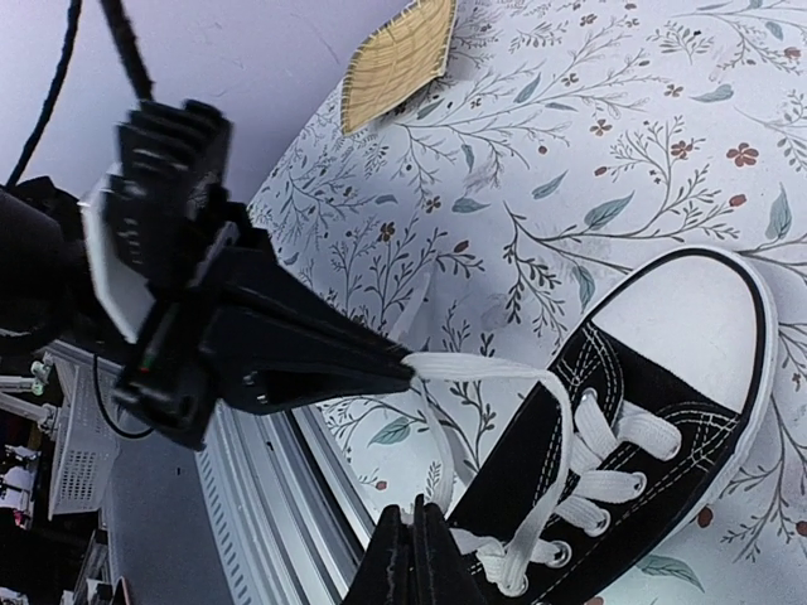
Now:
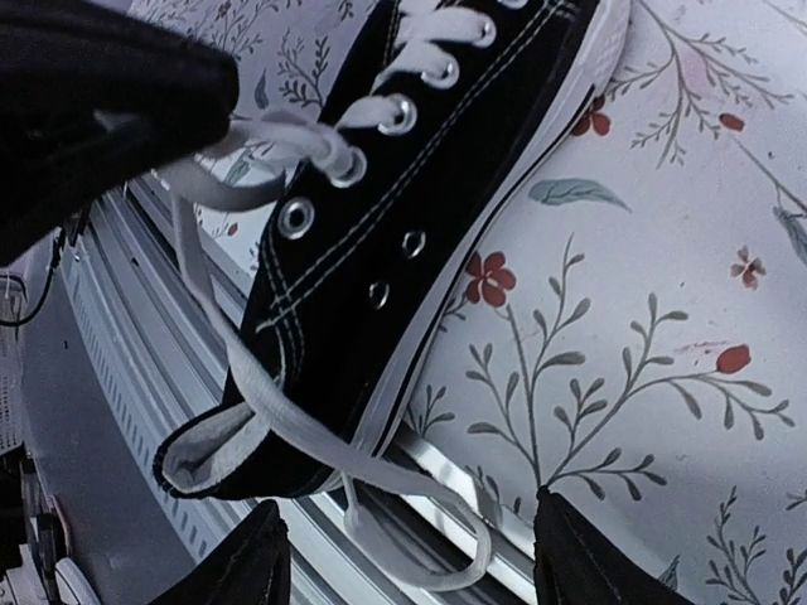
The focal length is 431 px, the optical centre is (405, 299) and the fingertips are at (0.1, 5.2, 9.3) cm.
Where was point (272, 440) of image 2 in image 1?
out of view
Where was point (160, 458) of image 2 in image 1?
out of view
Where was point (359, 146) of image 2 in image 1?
[526, 574]
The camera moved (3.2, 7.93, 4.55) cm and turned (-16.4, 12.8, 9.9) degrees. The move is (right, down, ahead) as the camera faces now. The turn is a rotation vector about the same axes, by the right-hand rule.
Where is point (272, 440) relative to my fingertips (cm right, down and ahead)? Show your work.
Match in image 1: out of view, so can't triangulate
Estimated depth ≈ 11.1 cm
Right of the camera ≈ -3.7 cm
Down from the camera ≈ 3.9 cm
From the fingertips = (right, down, depth) - fingertips = (-3.7, 3.9, 11.1) - (0.1, 5.2, 9.3) = (-3.8, -1.3, 1.8) cm
If I closed now, would that point be between the fingertips? no
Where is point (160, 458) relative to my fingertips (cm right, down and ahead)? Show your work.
Match in image 1: out of view, so can't triangulate
Estimated depth ≈ 10.7 cm
Right of the camera ≈ -7.2 cm
Down from the camera ≈ 4.7 cm
From the fingertips = (right, down, depth) - fingertips = (-7.2, 4.7, 10.7) - (0.1, 5.2, 9.3) = (-7.3, -0.5, 1.4) cm
If I closed now, would that point be between the fingertips? no
